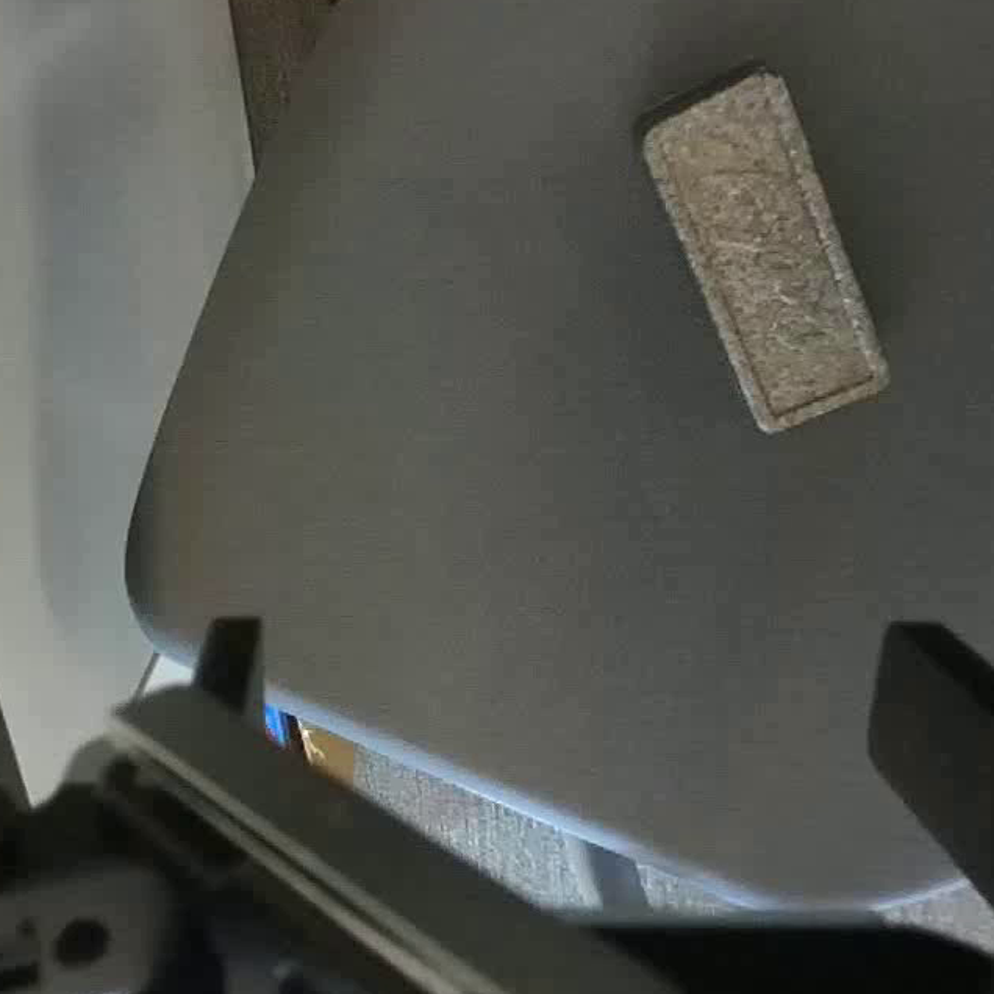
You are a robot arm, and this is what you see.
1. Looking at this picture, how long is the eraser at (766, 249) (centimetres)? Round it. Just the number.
14
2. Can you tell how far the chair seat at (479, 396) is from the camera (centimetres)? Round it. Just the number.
48
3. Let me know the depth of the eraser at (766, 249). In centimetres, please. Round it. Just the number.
43
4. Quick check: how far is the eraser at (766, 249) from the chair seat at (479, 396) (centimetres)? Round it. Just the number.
13
